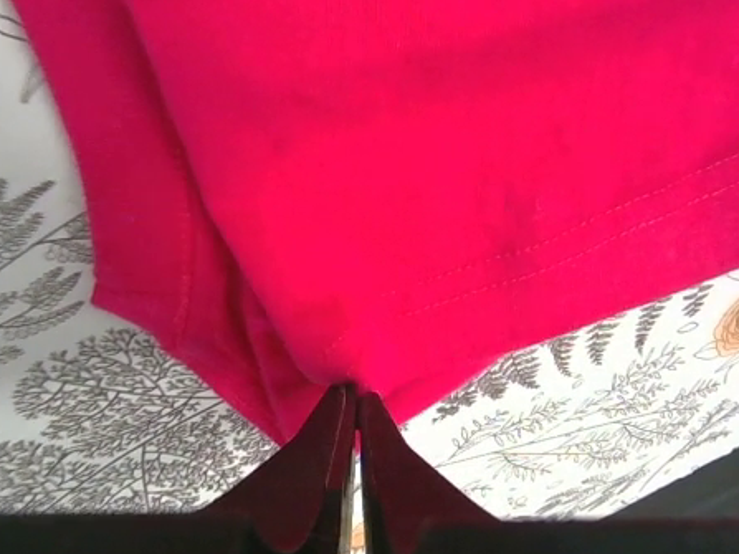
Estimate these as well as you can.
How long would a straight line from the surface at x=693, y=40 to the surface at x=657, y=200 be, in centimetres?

~3.7 cm.

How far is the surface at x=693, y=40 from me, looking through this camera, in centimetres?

~14.0 cm.

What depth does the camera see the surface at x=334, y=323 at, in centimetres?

~14.7 cm.

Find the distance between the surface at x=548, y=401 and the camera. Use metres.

~0.234 m.

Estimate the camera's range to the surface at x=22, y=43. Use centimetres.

~10.8 cm.

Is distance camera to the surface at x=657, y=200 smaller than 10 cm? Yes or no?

No.

